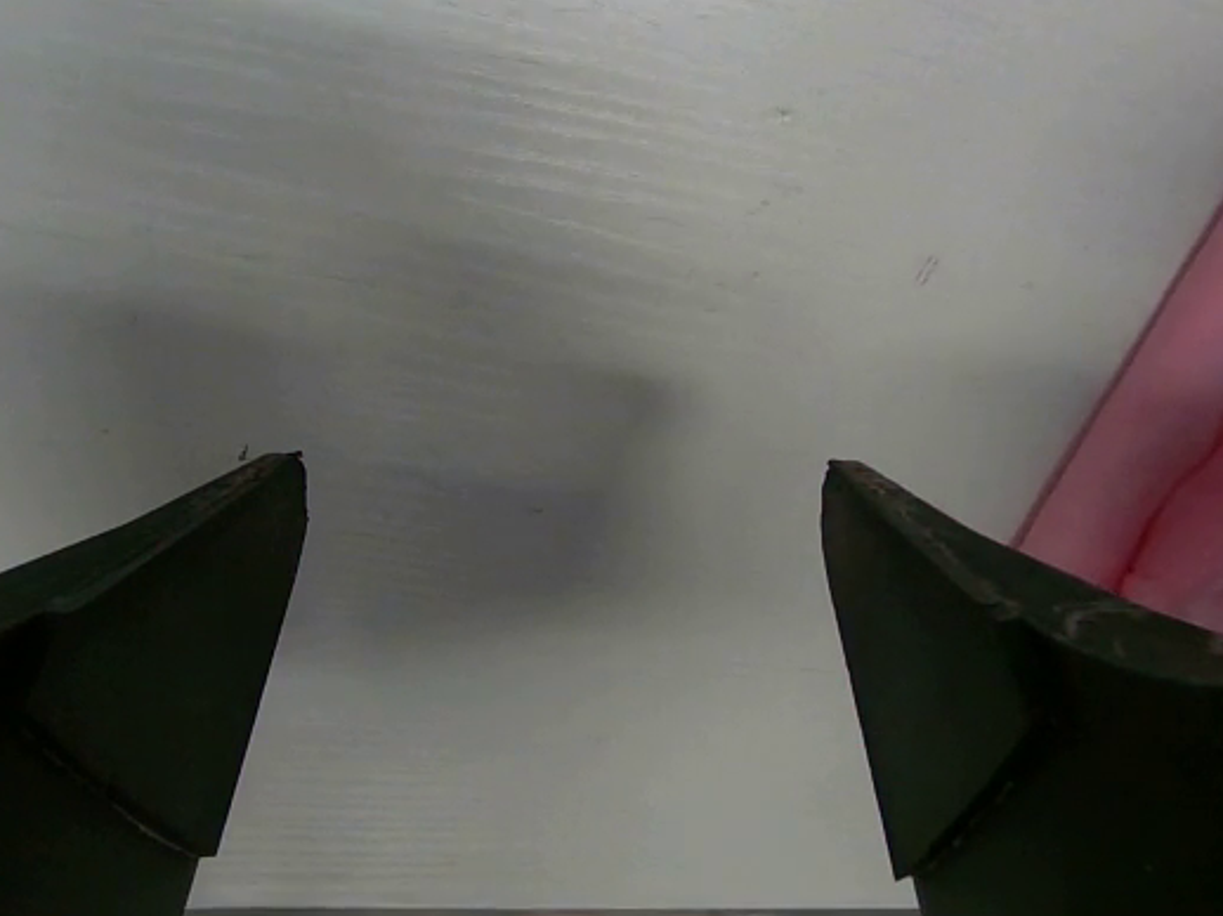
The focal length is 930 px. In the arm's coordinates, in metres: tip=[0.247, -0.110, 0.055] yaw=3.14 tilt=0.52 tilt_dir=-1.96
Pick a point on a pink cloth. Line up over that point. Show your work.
Pink cloth: pixel (1205, 496)
Going straight down, the gripper lands at: (520, 370)
Gap right in the image ≈ 0.167 m
Gap up in the image ≈ -0.045 m
Image right, in the arm's axes = (cos(yaw), sin(yaw)) = (cos(3.14), sin(3.14)) = (-1.000, 0.002)
Image up, in the arm's axes = (-sin(yaw), cos(yaw)) = (-0.002, -1.000)
Move = gap right × image right + gap up × image up = 0.167 × (-1.000, 0.002) + (-0.045) × (-0.002, -1.000) = (-0.167, 0.045) m
Goal = tip + move = (0.247, -0.110) + (-0.167, 0.045) = (0.080, -0.065) m
Length of the move = √((-0.167)² + 0.045²) = 0.173 m
Lined up to begin with (within 0.02 m)? 0.173 ≥ 0.02, so no
